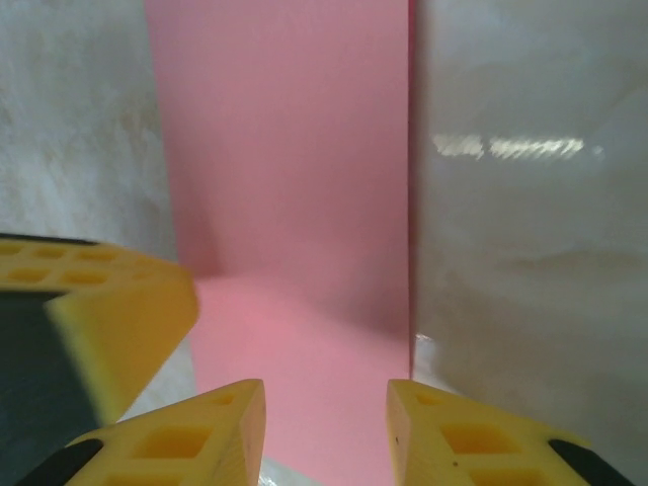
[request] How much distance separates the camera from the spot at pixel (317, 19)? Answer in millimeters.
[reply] 96 millimeters
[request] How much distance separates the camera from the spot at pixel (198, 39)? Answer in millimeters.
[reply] 123 millimeters
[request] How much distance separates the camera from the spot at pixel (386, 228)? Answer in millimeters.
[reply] 97 millimeters
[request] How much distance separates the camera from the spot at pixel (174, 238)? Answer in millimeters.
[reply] 157 millimeters
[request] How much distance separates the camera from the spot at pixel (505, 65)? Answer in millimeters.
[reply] 74 millimeters
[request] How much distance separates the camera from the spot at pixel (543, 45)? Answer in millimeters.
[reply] 70 millimeters
